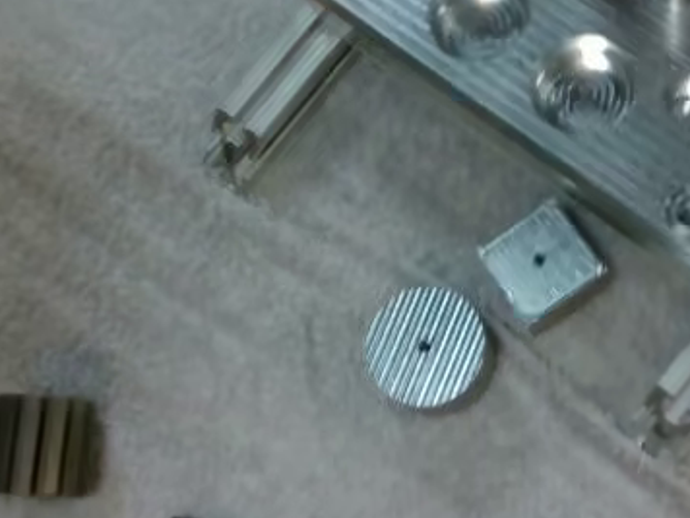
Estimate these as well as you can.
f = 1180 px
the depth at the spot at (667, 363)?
Roughly 47.4 cm.

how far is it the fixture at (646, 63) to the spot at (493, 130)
It's about 6.5 cm.

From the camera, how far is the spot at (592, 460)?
Approximately 47.2 cm.

